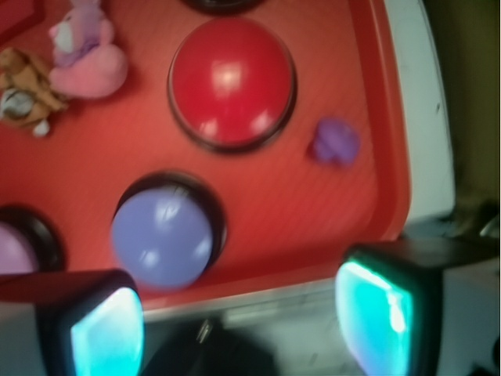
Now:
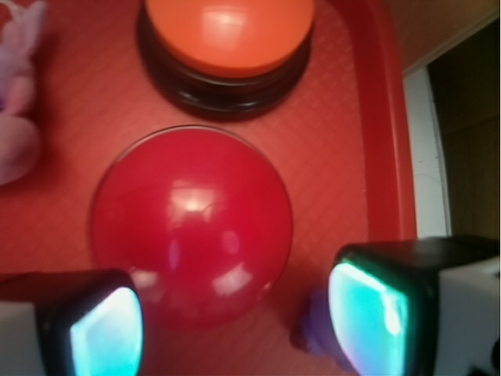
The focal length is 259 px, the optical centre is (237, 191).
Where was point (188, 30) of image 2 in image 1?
out of view
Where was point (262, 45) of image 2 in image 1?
out of view
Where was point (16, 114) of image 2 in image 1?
[109, 43]
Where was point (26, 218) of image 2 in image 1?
[130, 112]
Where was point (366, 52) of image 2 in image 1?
out of view
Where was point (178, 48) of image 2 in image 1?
out of view
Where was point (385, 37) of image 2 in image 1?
out of view
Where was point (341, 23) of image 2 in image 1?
out of view
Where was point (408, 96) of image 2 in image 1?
out of view
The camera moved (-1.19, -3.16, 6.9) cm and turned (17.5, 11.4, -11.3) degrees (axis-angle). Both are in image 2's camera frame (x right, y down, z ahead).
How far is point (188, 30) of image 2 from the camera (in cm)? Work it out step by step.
Same point in image 1: out of view, so can't triangulate
Depth by eye ~ 9.7 cm
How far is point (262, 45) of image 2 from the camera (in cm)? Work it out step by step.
Same point in image 1: out of view, so can't triangulate
Depth by eye ~ 10.0 cm
